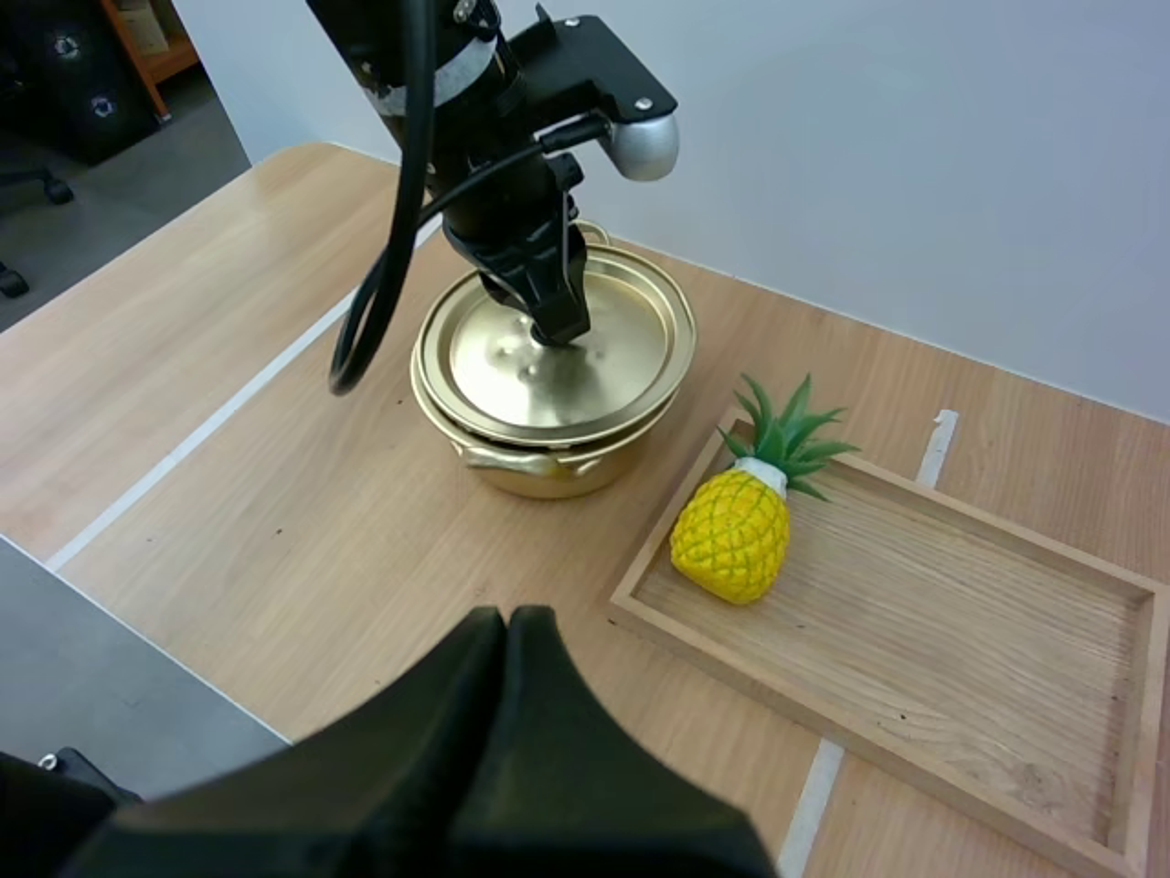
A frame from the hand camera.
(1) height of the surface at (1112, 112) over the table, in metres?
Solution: ~0.186 metres
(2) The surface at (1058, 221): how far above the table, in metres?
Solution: ~0.119 metres
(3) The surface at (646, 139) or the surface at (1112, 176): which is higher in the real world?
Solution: the surface at (646, 139)
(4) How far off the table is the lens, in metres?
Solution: ~0.380 metres
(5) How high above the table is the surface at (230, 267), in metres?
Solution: ~0.000 metres
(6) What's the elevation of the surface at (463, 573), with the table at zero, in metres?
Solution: ~0.000 metres
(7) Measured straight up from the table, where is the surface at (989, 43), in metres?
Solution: ~0.207 metres
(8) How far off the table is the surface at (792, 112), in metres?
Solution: ~0.145 metres
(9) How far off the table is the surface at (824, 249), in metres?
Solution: ~0.051 metres
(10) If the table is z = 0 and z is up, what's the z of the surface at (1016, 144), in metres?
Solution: ~0.159 metres
